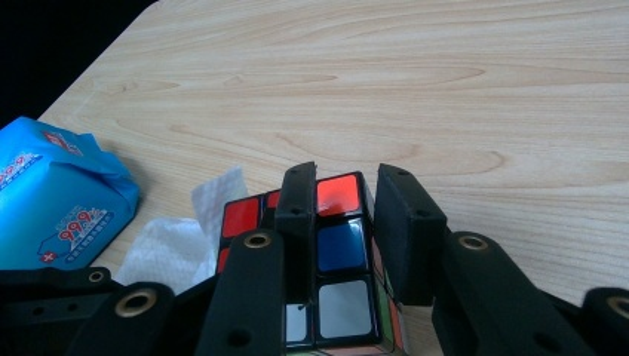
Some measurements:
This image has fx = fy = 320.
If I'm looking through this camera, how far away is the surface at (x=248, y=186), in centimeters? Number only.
21.0
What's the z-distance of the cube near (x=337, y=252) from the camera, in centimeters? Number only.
8.9
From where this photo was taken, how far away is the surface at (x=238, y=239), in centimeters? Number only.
7.4
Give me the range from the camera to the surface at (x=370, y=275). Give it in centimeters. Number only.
8.3
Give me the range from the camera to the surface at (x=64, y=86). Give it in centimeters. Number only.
49.9
